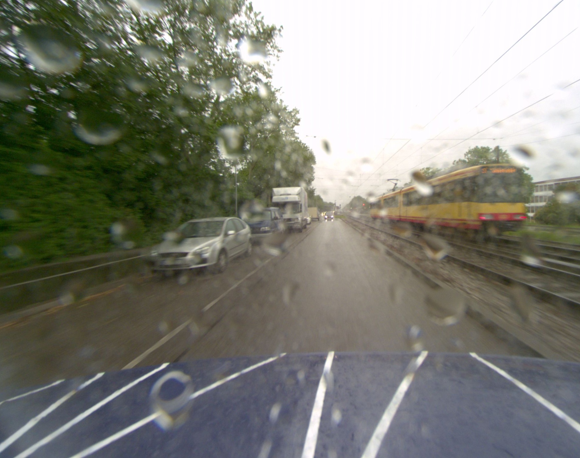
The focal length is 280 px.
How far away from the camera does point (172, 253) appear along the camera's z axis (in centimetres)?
724

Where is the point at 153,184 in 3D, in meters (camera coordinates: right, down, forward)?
(-6.33, -2.18, 14.32)

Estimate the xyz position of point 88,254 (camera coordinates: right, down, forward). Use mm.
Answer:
(-6787, 845, 10830)

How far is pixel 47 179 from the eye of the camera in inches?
379

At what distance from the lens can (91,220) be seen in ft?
34.2

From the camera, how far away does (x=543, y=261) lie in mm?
7594

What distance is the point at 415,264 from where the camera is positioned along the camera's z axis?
299 inches

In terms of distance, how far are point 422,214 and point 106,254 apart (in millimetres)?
17038

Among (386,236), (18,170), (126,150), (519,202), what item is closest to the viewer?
(18,170)

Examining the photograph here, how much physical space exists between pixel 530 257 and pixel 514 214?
2.12m

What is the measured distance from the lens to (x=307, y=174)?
67.1 meters

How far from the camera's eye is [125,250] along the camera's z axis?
12445 mm

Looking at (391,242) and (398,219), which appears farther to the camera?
(398,219)

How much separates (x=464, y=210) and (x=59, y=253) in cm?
1512

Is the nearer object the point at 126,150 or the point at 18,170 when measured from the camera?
the point at 18,170

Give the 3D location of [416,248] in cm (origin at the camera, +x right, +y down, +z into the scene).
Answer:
(532, 81, 1081)

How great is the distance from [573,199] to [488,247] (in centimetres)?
3918

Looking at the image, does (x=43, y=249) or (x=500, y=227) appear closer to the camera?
(x=43, y=249)

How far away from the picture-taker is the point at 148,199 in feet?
45.6

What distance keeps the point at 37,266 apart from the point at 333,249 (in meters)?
9.46

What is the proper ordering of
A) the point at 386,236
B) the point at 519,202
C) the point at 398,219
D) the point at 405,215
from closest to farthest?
the point at 519,202, the point at 386,236, the point at 405,215, the point at 398,219

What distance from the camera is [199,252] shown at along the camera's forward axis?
7.27 meters

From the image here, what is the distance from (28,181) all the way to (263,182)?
119 feet
